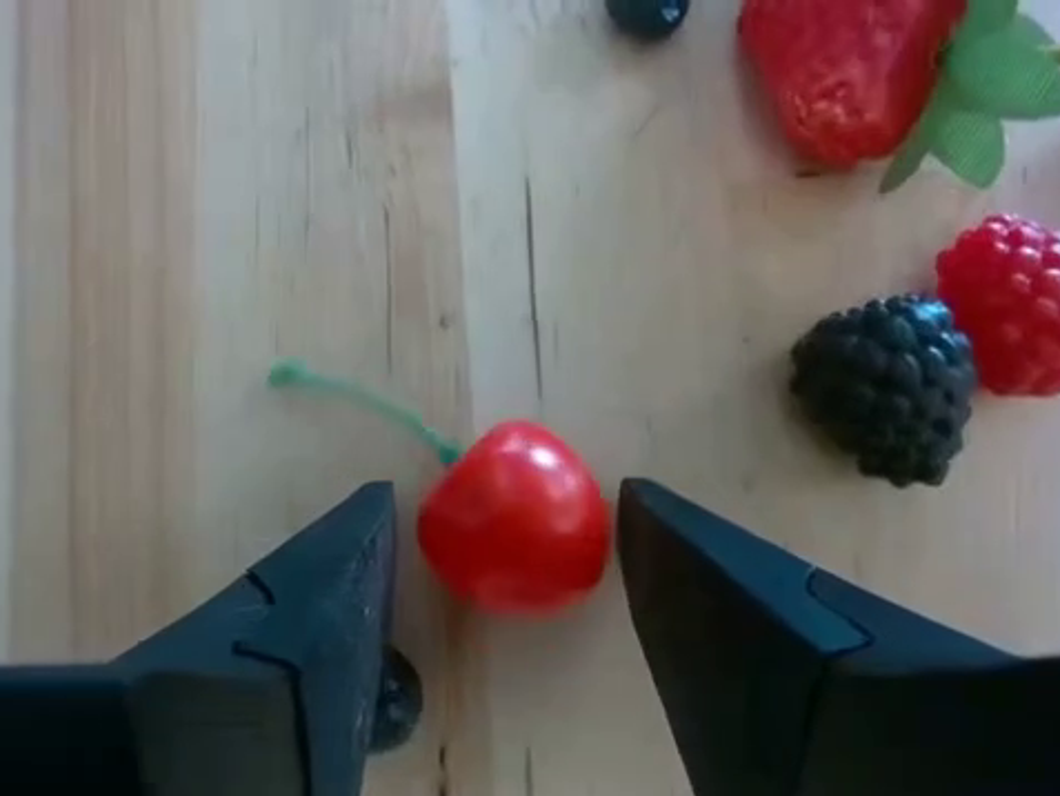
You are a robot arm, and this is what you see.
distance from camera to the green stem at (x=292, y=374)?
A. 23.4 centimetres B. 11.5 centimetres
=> B
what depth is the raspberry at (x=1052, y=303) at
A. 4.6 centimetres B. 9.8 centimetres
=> B
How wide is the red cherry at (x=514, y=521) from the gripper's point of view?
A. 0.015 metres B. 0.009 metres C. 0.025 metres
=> C
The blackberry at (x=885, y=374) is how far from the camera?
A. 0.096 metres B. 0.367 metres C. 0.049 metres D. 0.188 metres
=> A
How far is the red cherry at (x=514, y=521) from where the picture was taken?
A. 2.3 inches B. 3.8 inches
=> B
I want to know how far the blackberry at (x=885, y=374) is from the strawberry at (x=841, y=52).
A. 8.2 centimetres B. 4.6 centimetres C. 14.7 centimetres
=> B
